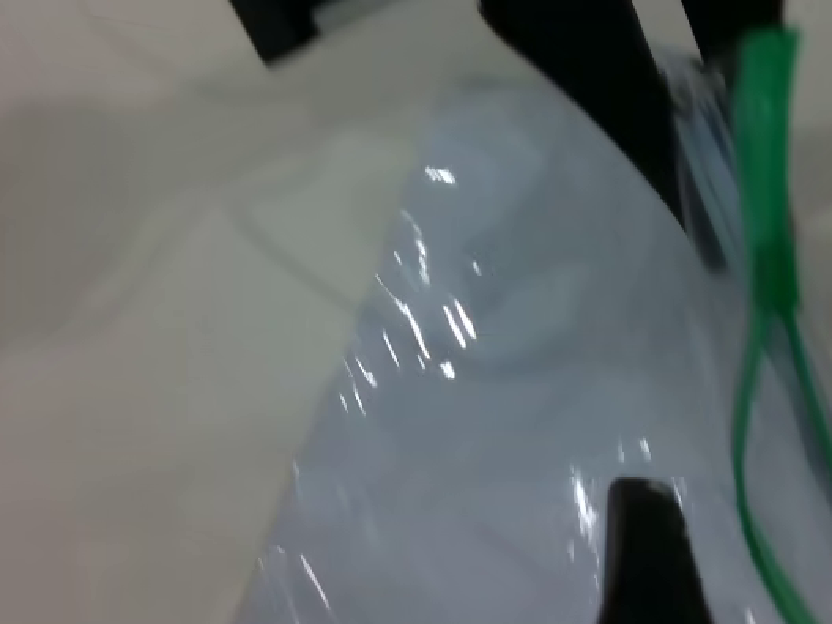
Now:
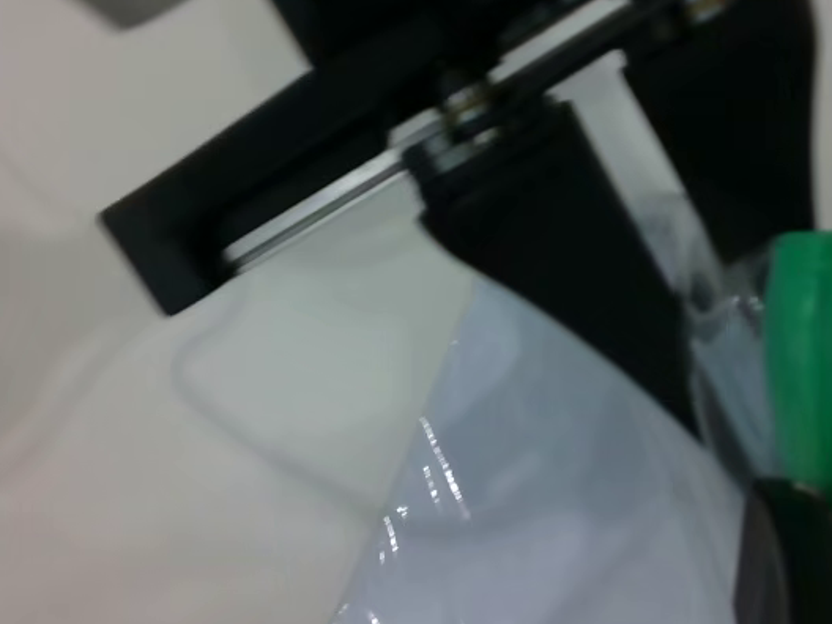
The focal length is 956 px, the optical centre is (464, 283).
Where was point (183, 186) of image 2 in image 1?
moved
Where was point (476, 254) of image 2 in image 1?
moved
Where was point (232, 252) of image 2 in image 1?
moved
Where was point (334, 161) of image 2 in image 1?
moved
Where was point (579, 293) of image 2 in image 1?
moved
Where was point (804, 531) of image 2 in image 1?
on the gripper
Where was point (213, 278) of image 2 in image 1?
moved
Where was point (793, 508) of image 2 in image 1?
on the gripper
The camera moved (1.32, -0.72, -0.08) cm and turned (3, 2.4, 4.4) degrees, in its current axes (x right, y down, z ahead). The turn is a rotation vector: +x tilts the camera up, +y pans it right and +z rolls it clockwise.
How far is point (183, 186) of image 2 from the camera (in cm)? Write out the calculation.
In image 1: it moved, so can't triangulate
Depth ≈ 14.9 cm
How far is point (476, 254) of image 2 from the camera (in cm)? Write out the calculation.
In image 1: it moved, so can't triangulate
Depth ≈ 15.3 cm
